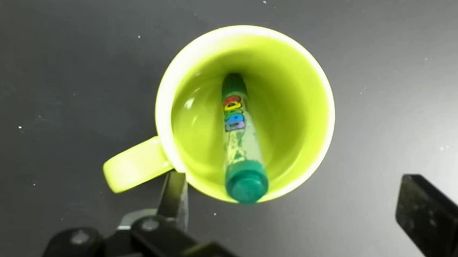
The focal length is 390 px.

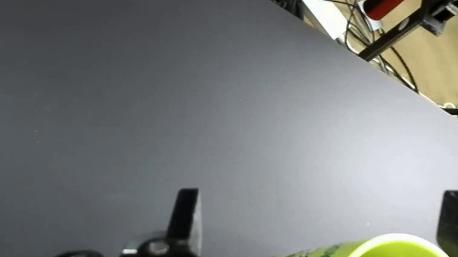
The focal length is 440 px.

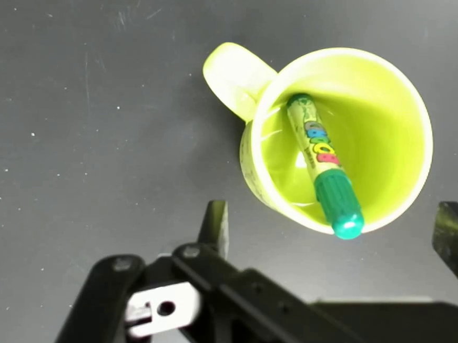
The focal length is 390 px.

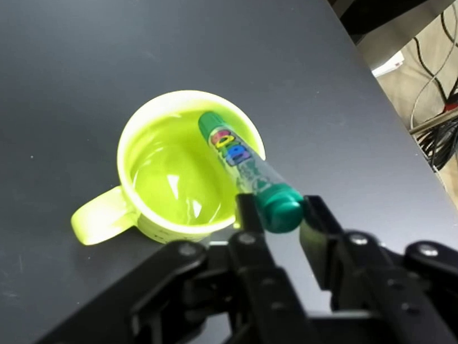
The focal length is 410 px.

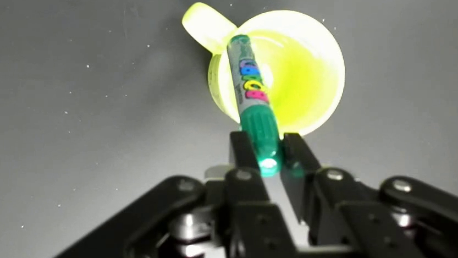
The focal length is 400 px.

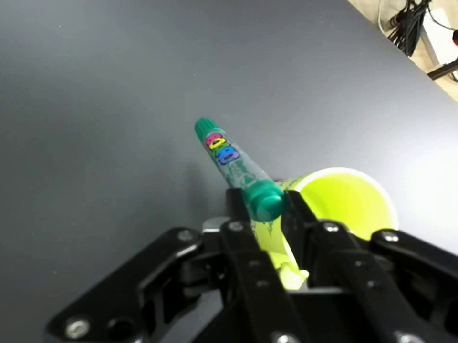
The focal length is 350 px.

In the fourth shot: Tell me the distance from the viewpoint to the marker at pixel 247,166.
7.6 inches.
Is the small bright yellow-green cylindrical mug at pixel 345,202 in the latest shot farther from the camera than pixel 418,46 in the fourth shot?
No.
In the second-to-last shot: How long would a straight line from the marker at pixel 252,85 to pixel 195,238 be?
3.9 inches.
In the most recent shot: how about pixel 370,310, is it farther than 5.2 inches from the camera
No.
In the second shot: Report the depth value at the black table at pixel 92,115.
10.1 inches.
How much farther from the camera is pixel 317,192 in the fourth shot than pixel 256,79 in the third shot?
6.4 inches.
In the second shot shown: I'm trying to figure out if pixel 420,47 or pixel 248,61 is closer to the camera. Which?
Pixel 248,61.
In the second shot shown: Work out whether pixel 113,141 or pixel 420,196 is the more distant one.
Pixel 420,196.
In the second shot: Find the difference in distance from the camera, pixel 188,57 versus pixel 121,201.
1.9 inches.
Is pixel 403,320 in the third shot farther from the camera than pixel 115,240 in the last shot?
No.
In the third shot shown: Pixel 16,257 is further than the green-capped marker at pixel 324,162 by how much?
2.9 inches.
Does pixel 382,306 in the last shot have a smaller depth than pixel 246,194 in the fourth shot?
Yes.
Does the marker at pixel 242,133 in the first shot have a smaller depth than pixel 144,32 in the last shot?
Yes.
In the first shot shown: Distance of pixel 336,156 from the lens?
11.5 inches.
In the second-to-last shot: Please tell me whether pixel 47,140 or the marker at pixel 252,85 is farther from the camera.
Pixel 47,140.
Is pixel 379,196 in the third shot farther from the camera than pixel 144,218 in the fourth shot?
No.
